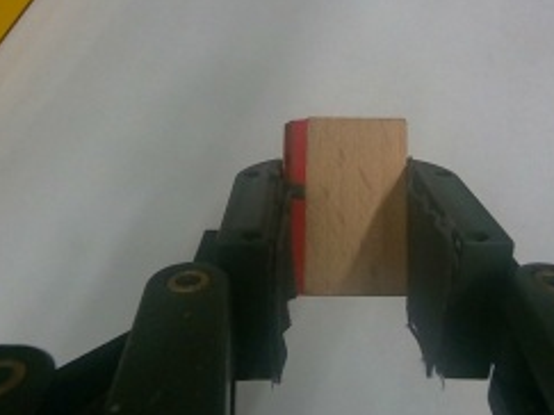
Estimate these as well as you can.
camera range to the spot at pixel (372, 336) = 17.9 cm.
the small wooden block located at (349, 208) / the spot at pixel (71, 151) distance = 15.6 cm.
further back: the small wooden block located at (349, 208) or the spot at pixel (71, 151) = The spot at pixel (71, 151).
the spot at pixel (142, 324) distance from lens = 6.4 cm.
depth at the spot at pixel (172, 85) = 20.9 cm.
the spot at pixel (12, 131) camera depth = 21.1 cm.
